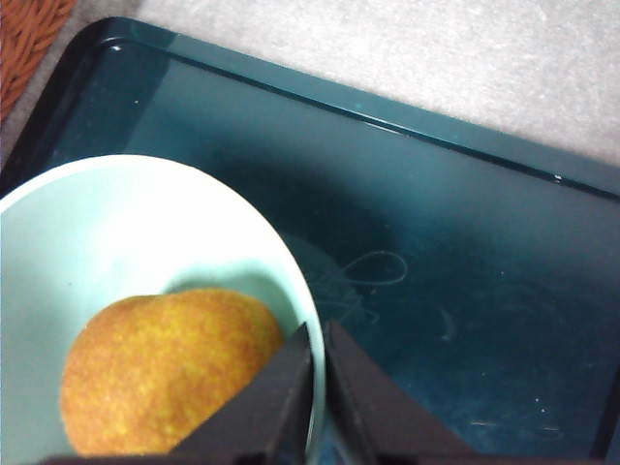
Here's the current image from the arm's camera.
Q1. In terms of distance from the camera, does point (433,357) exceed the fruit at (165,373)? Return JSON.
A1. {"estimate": true}

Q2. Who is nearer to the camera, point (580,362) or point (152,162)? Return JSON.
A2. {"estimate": "point (152,162)"}

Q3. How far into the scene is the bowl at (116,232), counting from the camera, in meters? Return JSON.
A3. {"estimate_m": 0.146}

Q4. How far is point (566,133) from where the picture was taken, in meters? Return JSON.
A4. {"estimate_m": 0.163}

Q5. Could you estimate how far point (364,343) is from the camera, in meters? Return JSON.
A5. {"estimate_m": 0.158}

